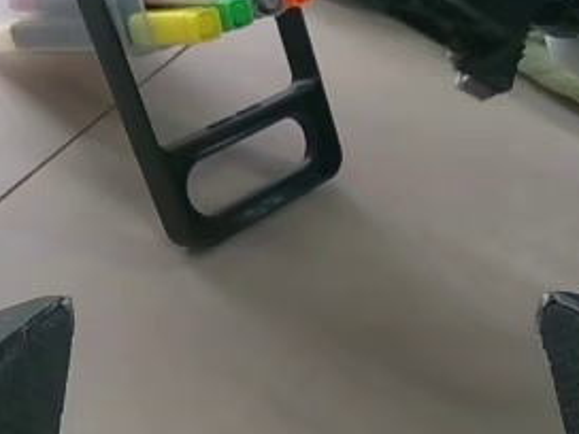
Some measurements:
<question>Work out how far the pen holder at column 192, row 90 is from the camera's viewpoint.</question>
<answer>0.336 meters</answer>
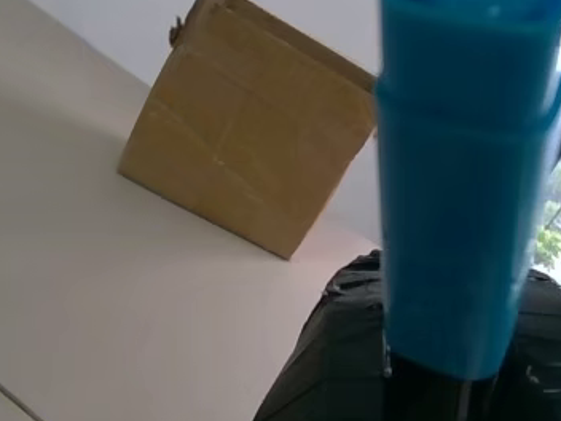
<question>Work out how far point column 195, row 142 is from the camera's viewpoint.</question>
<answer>0.417 meters</answer>
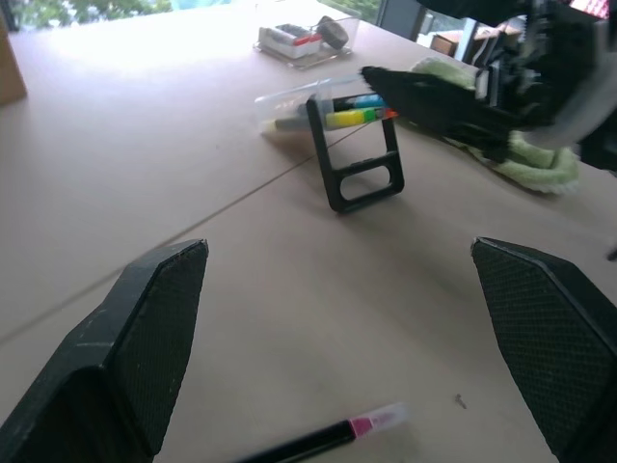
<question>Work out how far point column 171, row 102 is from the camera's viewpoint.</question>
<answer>0.386 meters</answer>
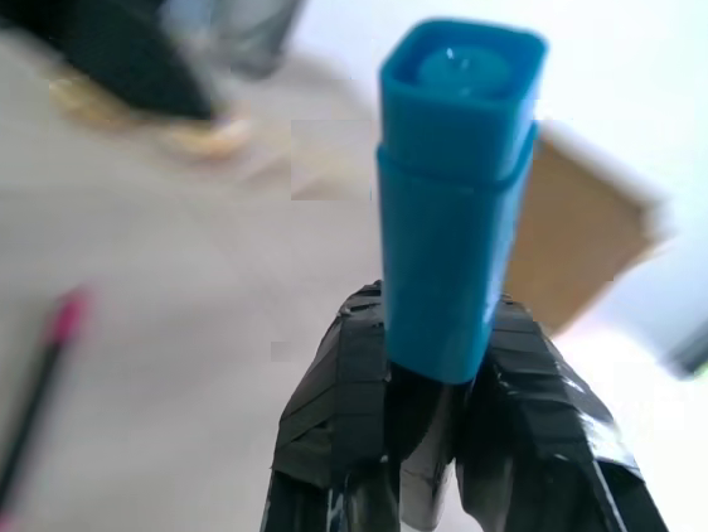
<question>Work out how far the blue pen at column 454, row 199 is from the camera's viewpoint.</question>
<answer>0.052 meters</answer>
